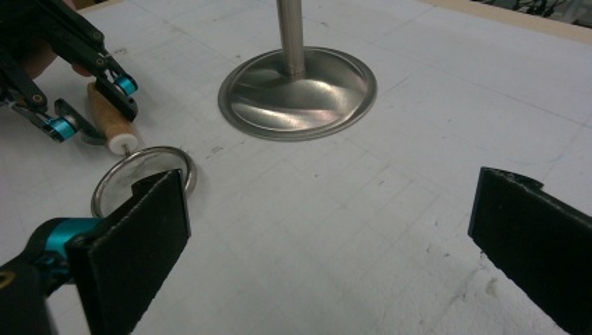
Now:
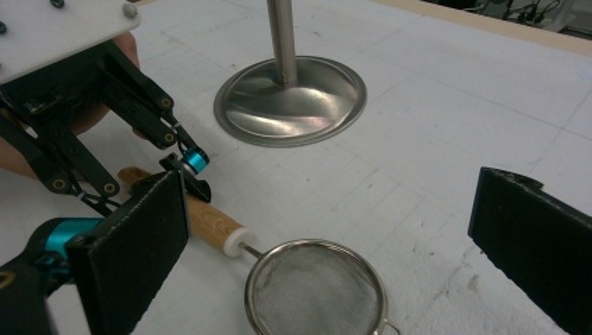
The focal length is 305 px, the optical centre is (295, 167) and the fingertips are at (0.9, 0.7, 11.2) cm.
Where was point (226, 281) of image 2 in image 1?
[231, 281]
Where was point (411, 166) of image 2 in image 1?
[424, 163]
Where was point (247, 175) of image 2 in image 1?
[253, 169]
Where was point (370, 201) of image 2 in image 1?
[381, 199]
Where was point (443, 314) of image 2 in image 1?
[460, 319]
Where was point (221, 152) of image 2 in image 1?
[225, 146]
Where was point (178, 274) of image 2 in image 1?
[180, 273]
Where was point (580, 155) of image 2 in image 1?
out of view
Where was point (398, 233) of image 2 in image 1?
[411, 233]
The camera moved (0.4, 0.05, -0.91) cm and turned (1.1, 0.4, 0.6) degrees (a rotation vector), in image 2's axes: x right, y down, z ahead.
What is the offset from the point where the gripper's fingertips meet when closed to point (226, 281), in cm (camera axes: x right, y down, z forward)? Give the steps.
In image 1: (231, 281)
Lens distortion: small
With the camera's turn undone = (231, 281) rotated by (-1.1, -0.4, -0.6) degrees = (230, 289)
Shift in y = 289 − 281 = 8 px, too small to triangulate
Depth by eye ≈ 17.6 cm
Right of the camera = (x − centre x) × depth ÷ focal length = (226 − 295) × 17.6 ÷ 305 = -4.0 cm
Down from the camera = (y − centre y) × depth ÷ focal length = (281 − 167) × 17.6 ÷ 305 = 6.6 cm
Offset = (right, down, depth) − fingertips = (-4.0, 6.6, 17.6) − (0.9, 0.7, 11.2) = (-4.9, 5.9, 6.4) cm
Between the fingers? no
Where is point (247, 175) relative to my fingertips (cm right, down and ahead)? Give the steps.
In image 1: (253, 169)
Lens distortion: small
With the camera's turn undone = (253, 169) rotated by (-1.1, -0.4, -0.6) degrees = (251, 175)
Shift in x = 251 − 247 = 4 px, too small to triangulate
Depth by eye ≈ 23.2 cm
Right of the camera = (x − centre x) × depth ÷ focal length = (247 − 295) × 23.2 ÷ 305 = -3.7 cm
Down from the camera = (y − centre y) × depth ÷ focal length = (175 − 167) × 23.2 ÷ 305 = 0.6 cm
Offset = (right, down, depth) − fingertips = (-3.7, 0.6, 23.2) − (0.9, 0.7, 11.2) = (-4.6, -0.1, 12.0) cm
Between the fingers? no
